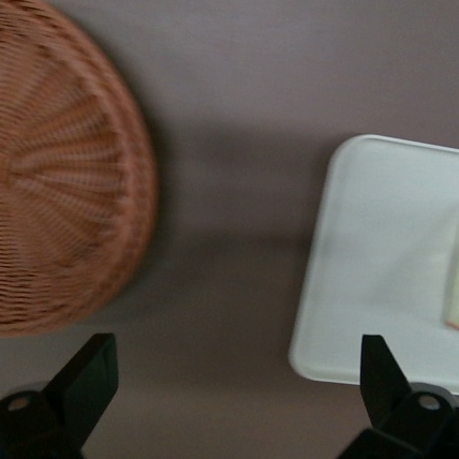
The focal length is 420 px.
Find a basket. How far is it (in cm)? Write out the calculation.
Pixel: (13, 159)
Edges: (42, 1), (42, 330)
Size in pixels = 330 - 1 = 329 px
True size ~ 25.9 cm
Distance = focal length * true size / size in pixels = 420 * 25.9 / 329 = 33.1 cm
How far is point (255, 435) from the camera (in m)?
0.47
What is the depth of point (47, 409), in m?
0.11
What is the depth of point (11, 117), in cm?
34.4
